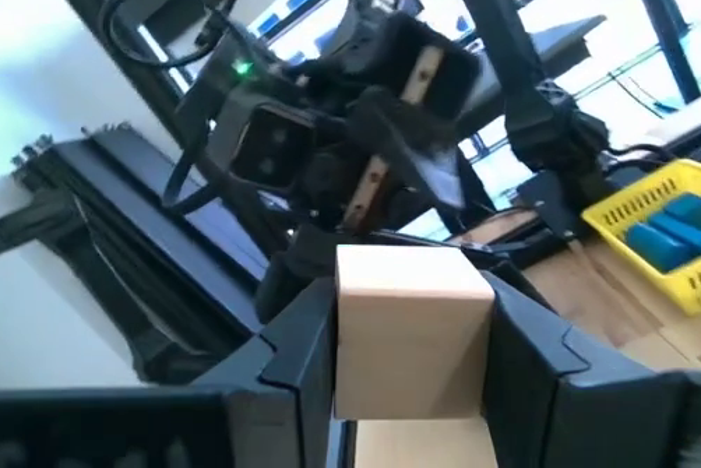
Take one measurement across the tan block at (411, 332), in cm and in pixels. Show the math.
Real size: about 2.9 cm
Edge pixels: (339, 332), (487, 334)
Size in pixels = sqrt((487 - 339)^2 + (334 - 332)^2) = 148 px
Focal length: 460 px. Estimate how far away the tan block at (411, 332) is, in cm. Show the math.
Depth = focal length * real size / size in pixels = 460 * 2.9 / 148 = 9.0 cm
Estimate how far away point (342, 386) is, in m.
0.092
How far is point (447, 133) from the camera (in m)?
0.242
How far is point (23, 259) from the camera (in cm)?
252.8
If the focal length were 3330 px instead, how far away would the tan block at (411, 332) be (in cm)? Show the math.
Depth = focal length * real size / size in pixels = 3330 * 2.9 / 148 = 65.2 cm
